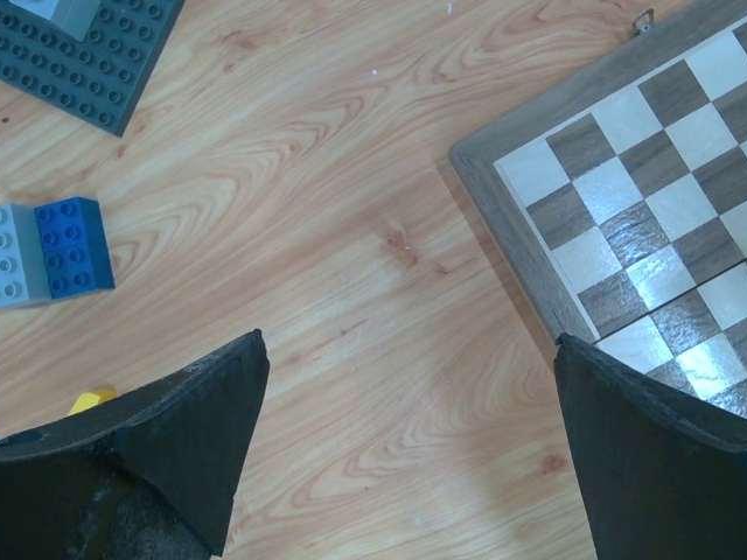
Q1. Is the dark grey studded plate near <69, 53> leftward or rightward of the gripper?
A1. left

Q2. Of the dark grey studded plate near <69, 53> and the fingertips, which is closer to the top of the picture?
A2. the dark grey studded plate near <69, 53>

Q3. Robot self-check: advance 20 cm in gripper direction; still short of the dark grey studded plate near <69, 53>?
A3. yes

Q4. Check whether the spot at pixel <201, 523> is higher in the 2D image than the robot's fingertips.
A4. no

